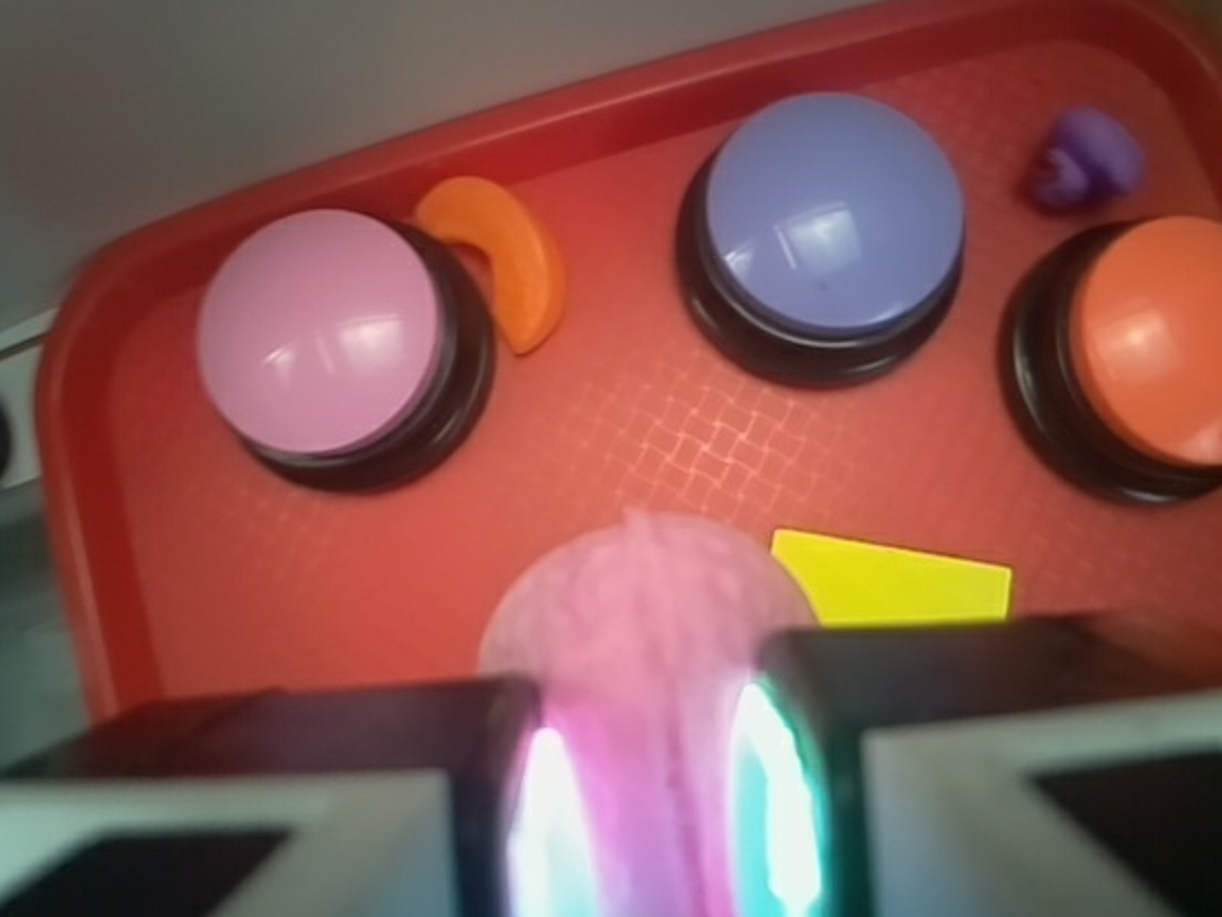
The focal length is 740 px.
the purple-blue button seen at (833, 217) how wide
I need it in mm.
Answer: 71 millimeters
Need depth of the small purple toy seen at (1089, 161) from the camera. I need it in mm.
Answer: 215 millimeters
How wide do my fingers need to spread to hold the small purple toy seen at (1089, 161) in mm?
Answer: 31 millimeters
